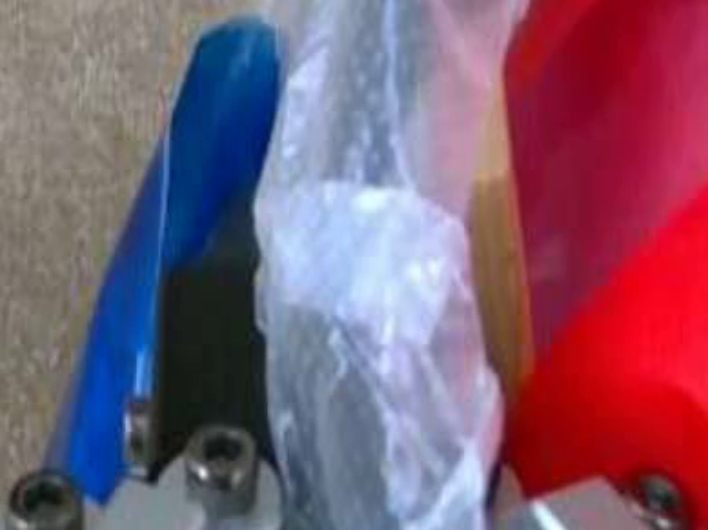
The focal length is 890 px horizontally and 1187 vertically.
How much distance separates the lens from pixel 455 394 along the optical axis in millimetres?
101

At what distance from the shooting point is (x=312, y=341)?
10.1 cm

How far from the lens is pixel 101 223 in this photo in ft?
1.24

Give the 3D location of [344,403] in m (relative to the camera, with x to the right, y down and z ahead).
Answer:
(-0.001, 0.011, 0.100)

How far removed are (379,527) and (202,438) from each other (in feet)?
0.07

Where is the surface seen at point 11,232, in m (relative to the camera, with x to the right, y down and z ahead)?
(-0.146, -0.010, 0.362)

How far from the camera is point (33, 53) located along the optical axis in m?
0.38

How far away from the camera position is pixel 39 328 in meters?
0.36

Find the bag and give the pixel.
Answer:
(394, 190)

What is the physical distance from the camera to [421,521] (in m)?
0.10

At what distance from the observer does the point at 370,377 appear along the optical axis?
0.10m

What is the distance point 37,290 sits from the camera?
361 mm
